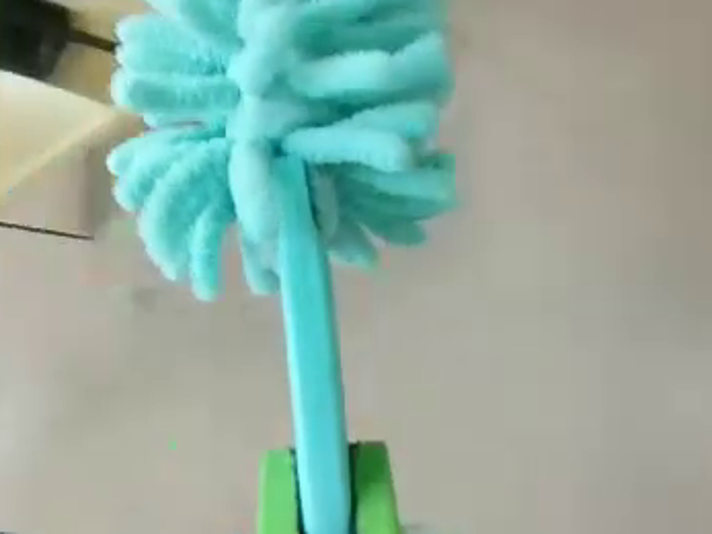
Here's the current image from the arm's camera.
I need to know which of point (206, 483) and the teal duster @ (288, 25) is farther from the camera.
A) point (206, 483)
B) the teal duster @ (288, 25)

A)

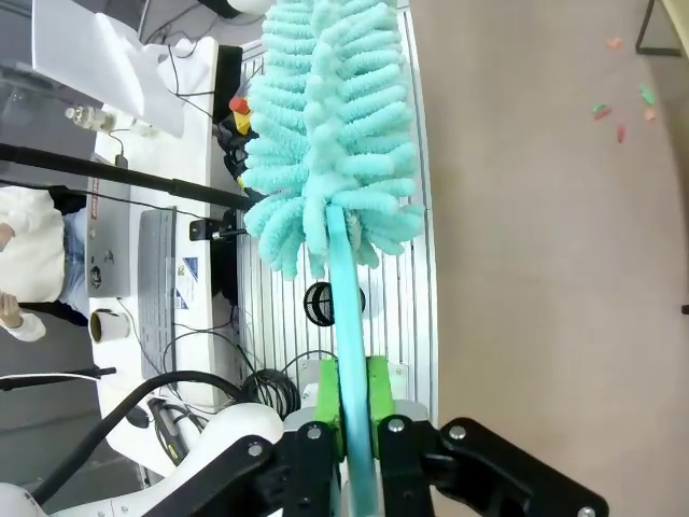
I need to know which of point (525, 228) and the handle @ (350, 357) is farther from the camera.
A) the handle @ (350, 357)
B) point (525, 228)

B)

